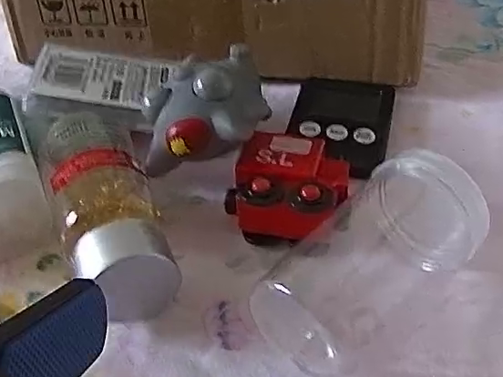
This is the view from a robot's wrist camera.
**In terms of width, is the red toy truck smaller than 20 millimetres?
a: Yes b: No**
b

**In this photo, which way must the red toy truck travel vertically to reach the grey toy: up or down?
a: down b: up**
b

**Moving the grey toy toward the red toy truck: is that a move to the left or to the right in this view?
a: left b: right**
b

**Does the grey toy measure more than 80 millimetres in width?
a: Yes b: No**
b

